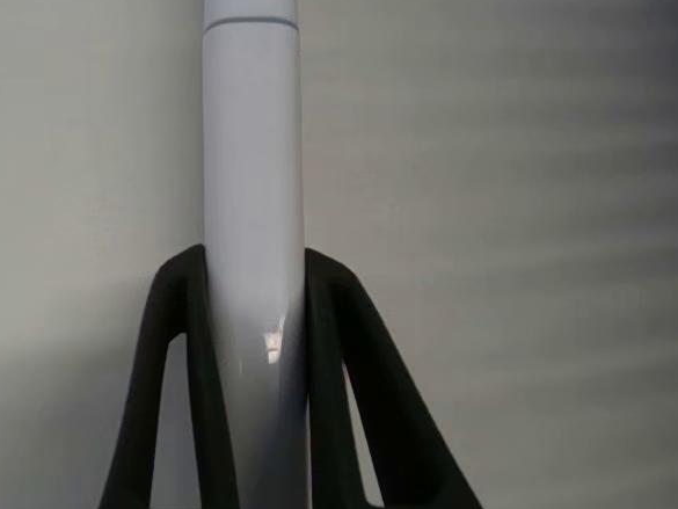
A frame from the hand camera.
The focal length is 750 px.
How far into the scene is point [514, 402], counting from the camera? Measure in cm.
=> Close to 15.4 centimeters.
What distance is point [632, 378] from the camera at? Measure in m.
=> About 0.164 meters.
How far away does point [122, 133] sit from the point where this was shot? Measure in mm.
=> About 142 millimeters.
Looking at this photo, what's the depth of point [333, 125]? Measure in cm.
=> 15.7 centimeters, roughly.
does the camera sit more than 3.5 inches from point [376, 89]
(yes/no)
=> yes
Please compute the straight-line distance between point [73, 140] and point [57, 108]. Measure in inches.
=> I get 0.3 inches.
